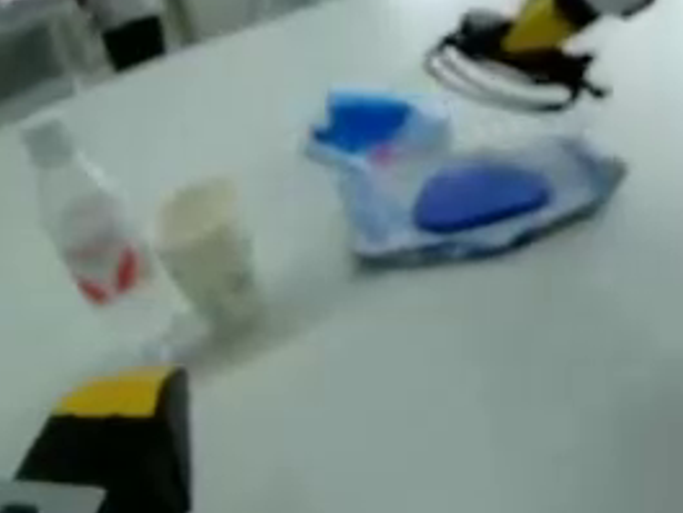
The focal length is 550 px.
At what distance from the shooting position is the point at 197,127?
695 millimetres

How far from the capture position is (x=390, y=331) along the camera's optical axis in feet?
1.129

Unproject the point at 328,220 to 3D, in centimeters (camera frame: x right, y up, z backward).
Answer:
(-1.1, 3.0, -46.0)

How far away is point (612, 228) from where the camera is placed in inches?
14.18

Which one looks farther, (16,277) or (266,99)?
(266,99)

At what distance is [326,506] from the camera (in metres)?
0.259

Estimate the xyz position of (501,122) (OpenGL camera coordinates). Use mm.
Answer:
(162, 136, -529)

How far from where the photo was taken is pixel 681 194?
14.38 inches

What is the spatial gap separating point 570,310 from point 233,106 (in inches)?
22.11

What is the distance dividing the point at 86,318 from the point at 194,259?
0.542 feet

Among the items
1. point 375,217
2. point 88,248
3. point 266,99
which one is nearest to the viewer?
point 88,248

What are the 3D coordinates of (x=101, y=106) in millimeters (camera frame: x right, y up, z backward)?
(-440, 239, -890)

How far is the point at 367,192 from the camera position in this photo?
0.448m

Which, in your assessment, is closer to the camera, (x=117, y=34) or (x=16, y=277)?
(x=16, y=277)

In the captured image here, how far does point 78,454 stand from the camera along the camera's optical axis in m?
0.089

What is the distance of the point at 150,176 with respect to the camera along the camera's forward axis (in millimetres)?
611

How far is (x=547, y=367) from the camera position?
0.946ft

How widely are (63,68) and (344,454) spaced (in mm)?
2185

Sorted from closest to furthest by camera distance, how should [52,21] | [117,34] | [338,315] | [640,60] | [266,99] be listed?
[338,315], [640,60], [266,99], [52,21], [117,34]

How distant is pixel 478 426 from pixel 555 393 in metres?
0.046

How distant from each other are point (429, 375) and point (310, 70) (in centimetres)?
58.9

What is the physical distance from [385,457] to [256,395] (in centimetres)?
9.3

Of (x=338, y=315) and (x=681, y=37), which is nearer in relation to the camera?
(x=338, y=315)
